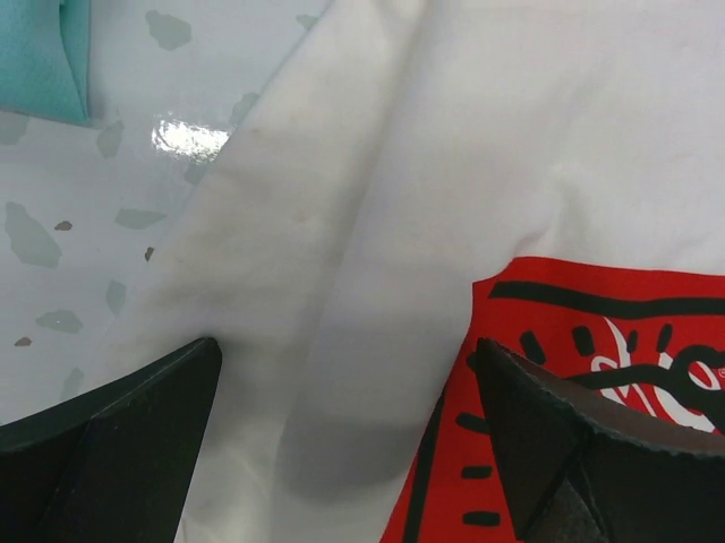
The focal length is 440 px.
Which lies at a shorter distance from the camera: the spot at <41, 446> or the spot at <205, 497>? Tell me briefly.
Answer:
Going with the spot at <41, 446>.
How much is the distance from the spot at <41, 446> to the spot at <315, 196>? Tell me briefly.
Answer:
Close to 100 millimeters.
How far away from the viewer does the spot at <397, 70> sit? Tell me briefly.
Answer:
The depth is 141 millimeters.
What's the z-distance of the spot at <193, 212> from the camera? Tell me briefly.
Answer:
The spot at <193, 212> sits about 143 millimeters away.
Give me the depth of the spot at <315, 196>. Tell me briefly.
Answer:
I'd say 146 millimeters.
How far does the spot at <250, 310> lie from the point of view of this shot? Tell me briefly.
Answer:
The depth is 147 millimeters.
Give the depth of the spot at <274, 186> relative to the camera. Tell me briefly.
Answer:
Roughly 144 millimeters from the viewpoint.
